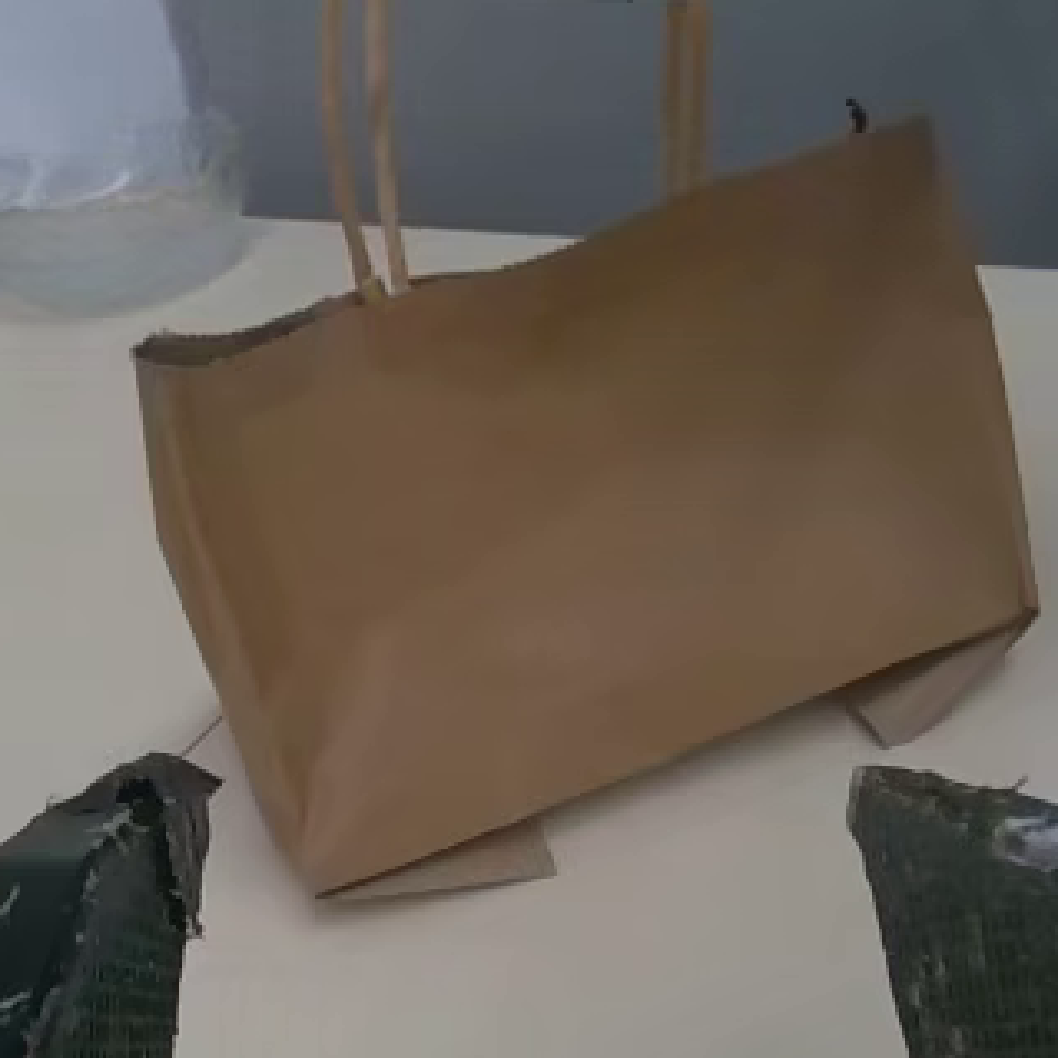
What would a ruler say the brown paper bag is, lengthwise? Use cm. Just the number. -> 20.6
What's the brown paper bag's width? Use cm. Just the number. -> 11.9
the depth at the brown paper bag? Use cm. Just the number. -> 30.7
